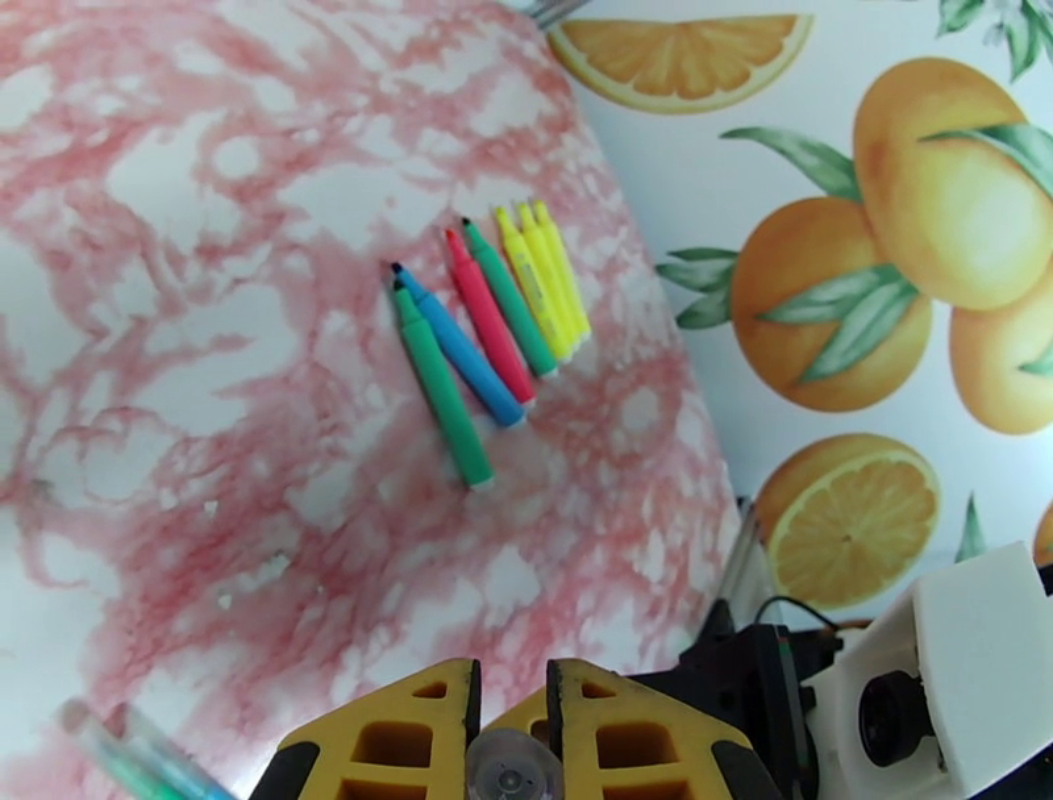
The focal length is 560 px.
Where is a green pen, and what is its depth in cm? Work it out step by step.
Location: (433, 373)
Edges: (394, 283), (483, 487)
Span in the image = √((483 - 394)² + (487 - 283)²) = 223 px
Real span ≈ 12.1 cm
Depth = focal length × real span / span in the image = 560 × 12.1 / 223 = 30.4 cm
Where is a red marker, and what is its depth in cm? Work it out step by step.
Location: (499, 345)
Edges: (445, 230), (526, 404)
Span in the image = √((526 - 445)² + (404 - 230)²) = 192 px
Real span ≈ 12.0 cm
Depth = focal length × real span / span in the image = 560 × 12.0 / 192 = 35.0 cm
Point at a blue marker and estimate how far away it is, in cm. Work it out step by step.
Location: (458, 348)
Edges: (394, 265), (516, 422)
Span in the image = √((516 - 394)² + (422 - 265)²) = 199 px
Real span ≈ 11.6 cm
Depth = focal length × real span / span in the image = 560 × 11.6 / 199 = 32.6 cm
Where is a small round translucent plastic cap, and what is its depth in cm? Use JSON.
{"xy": [510, 765], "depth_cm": 6.4}
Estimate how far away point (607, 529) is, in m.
0.41
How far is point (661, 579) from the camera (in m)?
0.46
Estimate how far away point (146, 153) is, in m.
0.19
